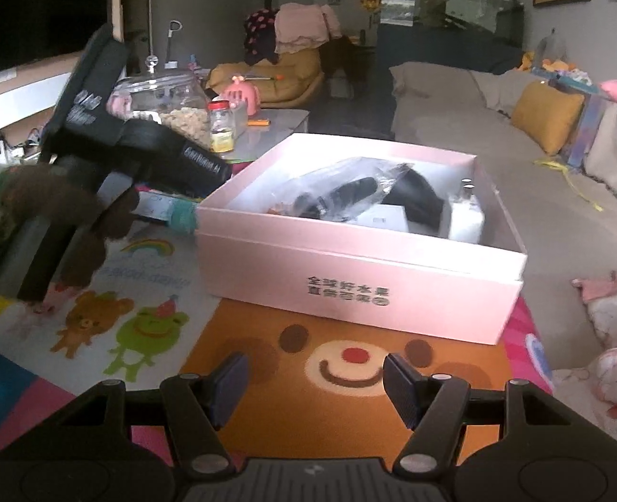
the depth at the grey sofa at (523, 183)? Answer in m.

Approximately 0.693 m

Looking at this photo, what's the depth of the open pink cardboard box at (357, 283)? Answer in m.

Approximately 0.203 m

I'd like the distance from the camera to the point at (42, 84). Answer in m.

Approximately 1.601 m

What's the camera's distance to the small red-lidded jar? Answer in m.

Approximately 0.931 m

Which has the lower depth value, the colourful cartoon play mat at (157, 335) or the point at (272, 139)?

The colourful cartoon play mat at (157, 335)

